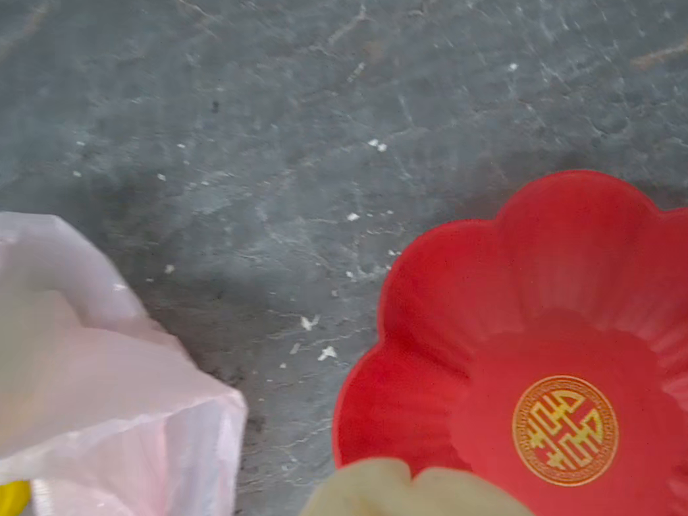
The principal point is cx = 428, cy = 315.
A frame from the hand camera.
Tell me the coordinates of the gold emblem in the camera's frame of reference, where the axes are x right, y down, z forward, in inches.

(3.7, 2.1, 10.4)

